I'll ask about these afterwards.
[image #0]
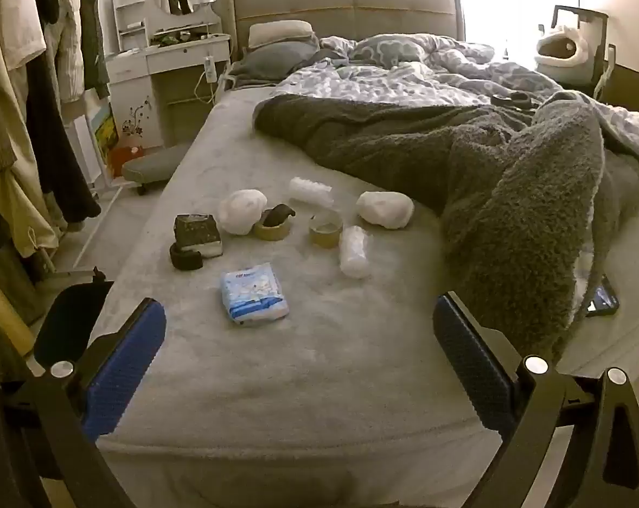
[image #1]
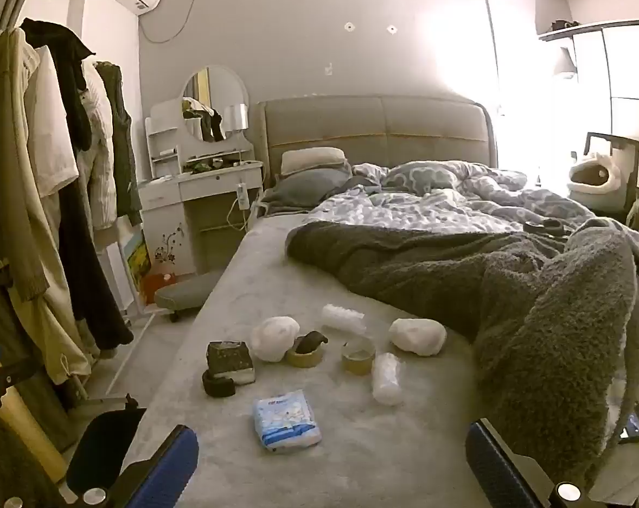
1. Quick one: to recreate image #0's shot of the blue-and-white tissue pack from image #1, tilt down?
yes
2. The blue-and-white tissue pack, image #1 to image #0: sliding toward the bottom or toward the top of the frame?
toward the top
